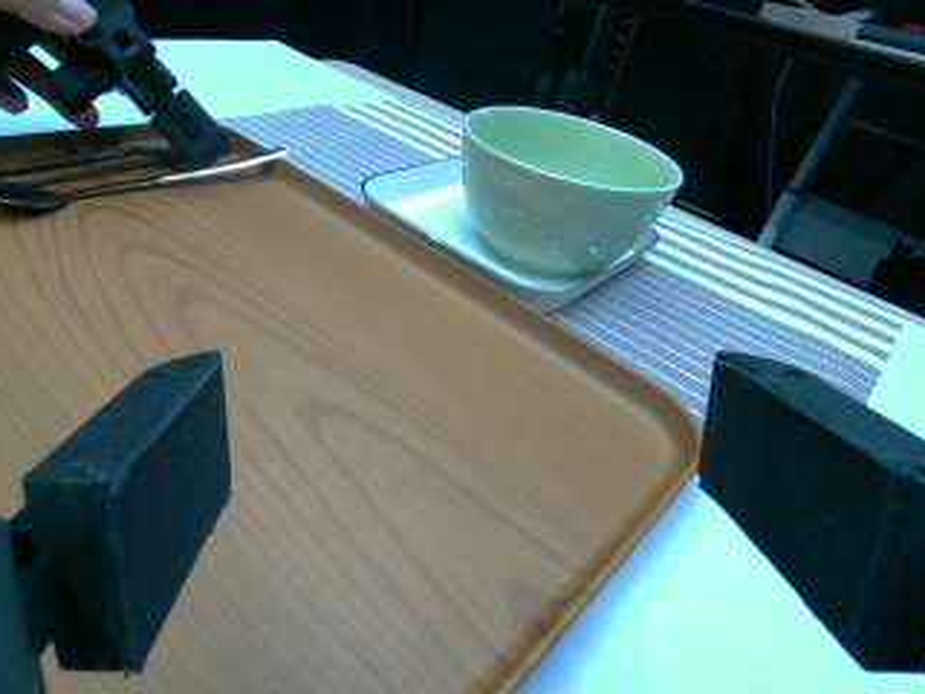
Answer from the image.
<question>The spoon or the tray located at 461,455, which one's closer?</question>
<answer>the tray</answer>
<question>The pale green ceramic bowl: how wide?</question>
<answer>about 10.0 cm</answer>
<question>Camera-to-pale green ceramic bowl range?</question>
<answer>about 29.6 cm</answer>
